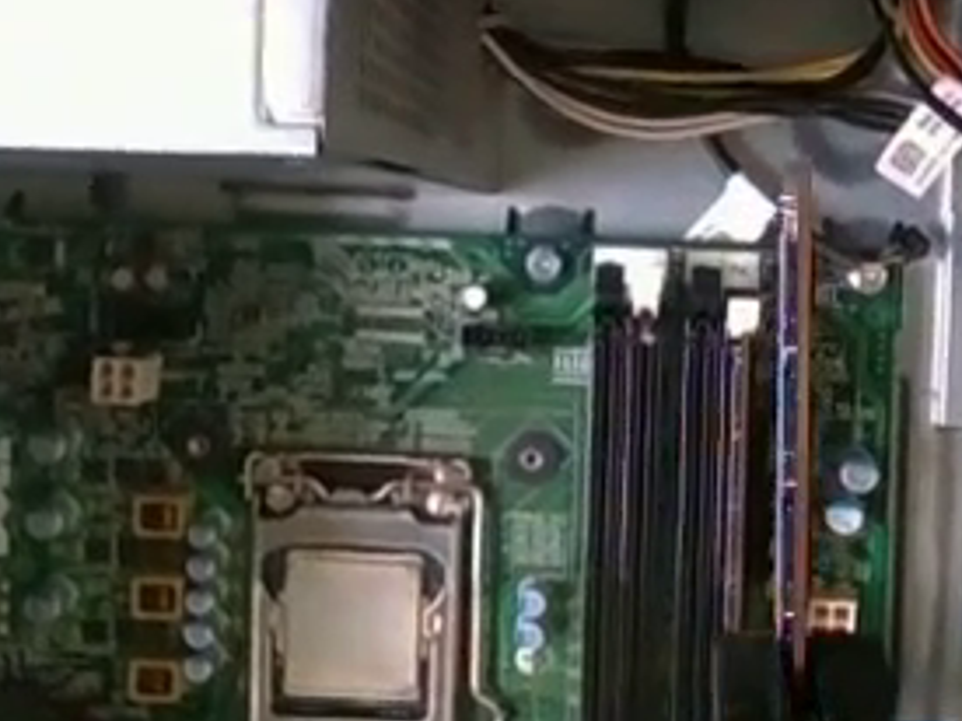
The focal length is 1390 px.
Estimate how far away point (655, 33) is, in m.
0.32
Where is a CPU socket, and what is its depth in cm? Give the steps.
Location: (372, 540)
Edges: (258, 612), (482, 608)
Size in the image = sqrt((482 - 258)**2 + (612 - 608)**2) = 224 px
True size ~ 4.9 cm
Depth = focal length * true size / size in the image = 1390 * 4.9 / 224 = 30.4 cm
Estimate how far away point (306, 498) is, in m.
0.31
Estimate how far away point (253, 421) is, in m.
0.31
